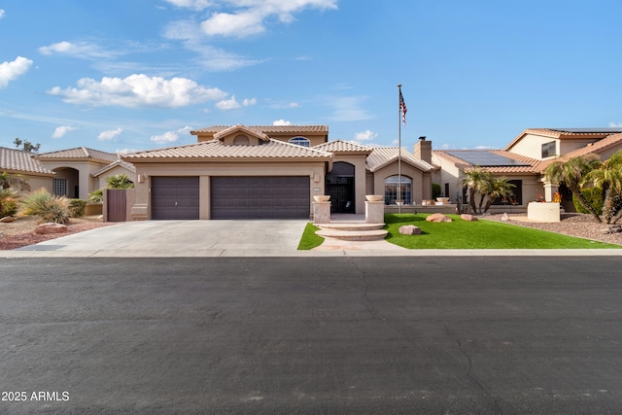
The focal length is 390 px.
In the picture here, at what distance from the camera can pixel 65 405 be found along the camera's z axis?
139 inches

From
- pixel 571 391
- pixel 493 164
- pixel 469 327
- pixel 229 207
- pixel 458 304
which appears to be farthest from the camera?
pixel 493 164

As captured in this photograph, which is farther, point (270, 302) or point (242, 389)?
point (270, 302)

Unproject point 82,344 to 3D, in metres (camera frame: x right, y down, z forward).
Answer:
(-2.89, 1.73, 4.91)

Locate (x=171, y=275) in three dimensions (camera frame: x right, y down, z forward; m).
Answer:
(-3.27, 1.60, 9.12)

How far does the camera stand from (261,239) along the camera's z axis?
14.7 m

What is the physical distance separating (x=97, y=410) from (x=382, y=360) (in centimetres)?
289

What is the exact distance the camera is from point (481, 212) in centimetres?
2680

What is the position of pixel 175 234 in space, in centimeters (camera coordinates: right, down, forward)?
(-549, 110, 1575)

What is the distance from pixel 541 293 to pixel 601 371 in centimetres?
338

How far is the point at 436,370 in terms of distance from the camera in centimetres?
419

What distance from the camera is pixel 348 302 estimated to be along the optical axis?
6.75 metres

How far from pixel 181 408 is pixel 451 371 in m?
2.75

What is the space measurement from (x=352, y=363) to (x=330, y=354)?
330 millimetres

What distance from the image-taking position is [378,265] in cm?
1027

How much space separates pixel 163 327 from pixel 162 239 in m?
9.85

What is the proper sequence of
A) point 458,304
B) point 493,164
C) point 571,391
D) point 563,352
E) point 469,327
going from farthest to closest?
1. point 493,164
2. point 458,304
3. point 469,327
4. point 563,352
5. point 571,391

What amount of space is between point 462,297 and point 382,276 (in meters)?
2.14

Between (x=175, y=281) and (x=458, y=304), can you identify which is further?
(x=175, y=281)

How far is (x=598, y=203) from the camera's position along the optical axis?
2142 cm

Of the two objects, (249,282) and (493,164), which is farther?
(493,164)

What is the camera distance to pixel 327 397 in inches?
144

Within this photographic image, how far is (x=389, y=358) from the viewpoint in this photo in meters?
4.51
